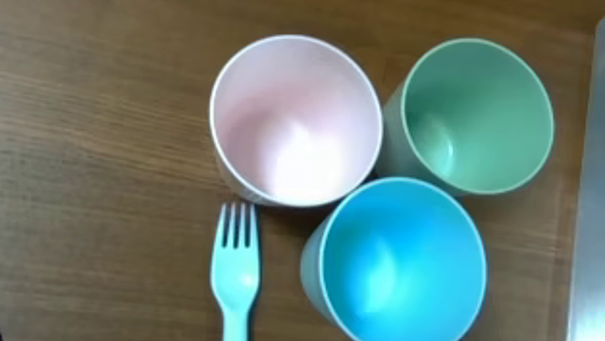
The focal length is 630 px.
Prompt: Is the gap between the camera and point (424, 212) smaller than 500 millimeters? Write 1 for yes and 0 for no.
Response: 1

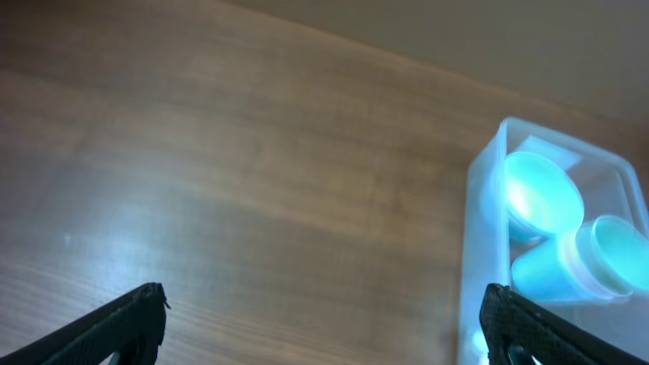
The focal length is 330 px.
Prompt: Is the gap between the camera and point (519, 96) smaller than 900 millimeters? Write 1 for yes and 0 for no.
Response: 1

